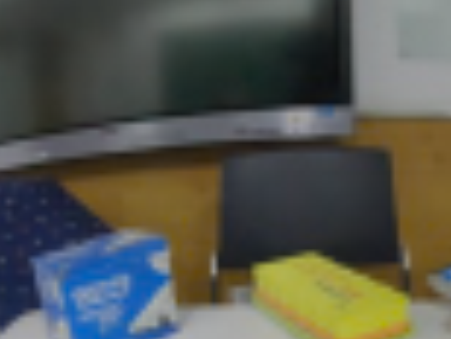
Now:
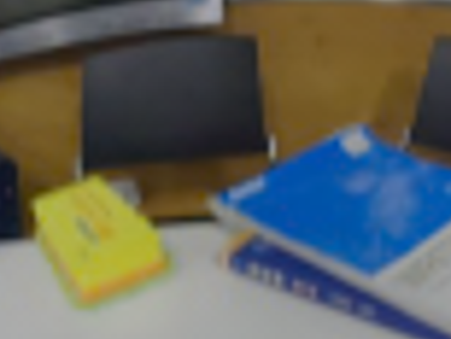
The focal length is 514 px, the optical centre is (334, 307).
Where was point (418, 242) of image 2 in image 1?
out of view
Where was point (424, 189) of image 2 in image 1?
out of view
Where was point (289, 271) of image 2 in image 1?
out of view
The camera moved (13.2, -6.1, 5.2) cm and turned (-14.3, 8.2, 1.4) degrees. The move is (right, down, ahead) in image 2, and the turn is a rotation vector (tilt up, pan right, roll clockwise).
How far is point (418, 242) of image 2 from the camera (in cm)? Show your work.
Same point in image 1: out of view, so can't triangulate
Depth ≈ 39.9 cm
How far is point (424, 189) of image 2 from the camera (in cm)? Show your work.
Same point in image 1: out of view, so can't triangulate
Depth ≈ 46.8 cm
